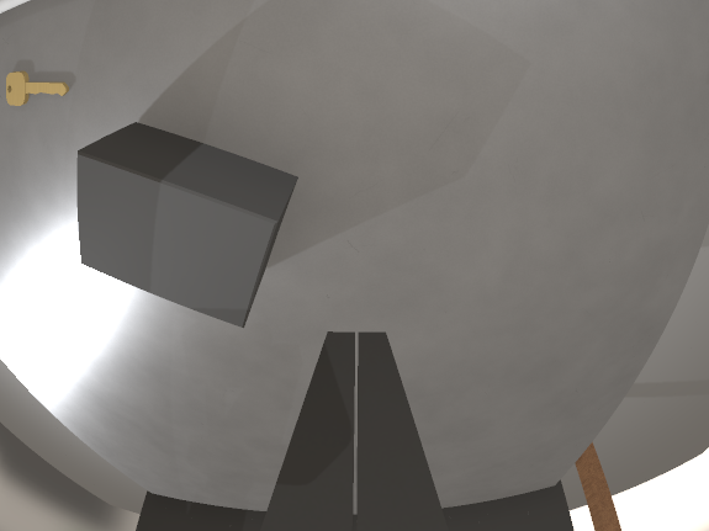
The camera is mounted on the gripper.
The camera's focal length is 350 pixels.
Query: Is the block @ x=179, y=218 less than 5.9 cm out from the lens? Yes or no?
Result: No
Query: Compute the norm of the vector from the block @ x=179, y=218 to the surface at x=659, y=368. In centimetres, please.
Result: 204.9 cm
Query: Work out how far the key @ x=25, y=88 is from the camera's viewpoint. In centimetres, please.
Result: 10.4 cm
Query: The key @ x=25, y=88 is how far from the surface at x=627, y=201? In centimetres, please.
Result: 31.6 cm
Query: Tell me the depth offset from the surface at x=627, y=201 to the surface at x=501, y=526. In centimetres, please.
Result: 22.0 cm
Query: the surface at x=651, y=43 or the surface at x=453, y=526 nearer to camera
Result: The surface at x=651, y=43
